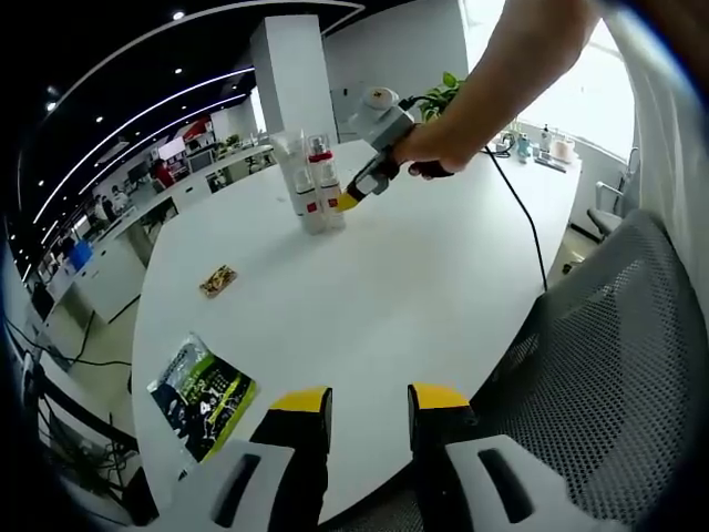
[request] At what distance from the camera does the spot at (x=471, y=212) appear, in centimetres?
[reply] Depth: 39.6 centimetres.
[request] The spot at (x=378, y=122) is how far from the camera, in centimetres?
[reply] Somewhere near 24.0 centimetres.
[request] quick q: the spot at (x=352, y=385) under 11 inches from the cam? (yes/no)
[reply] yes
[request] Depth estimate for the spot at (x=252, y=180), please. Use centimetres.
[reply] Approximately 85.0 centimetres.
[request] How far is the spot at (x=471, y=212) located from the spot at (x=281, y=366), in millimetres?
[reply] Roughly 399 millimetres in a straight line.
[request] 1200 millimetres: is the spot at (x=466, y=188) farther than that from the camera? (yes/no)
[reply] no
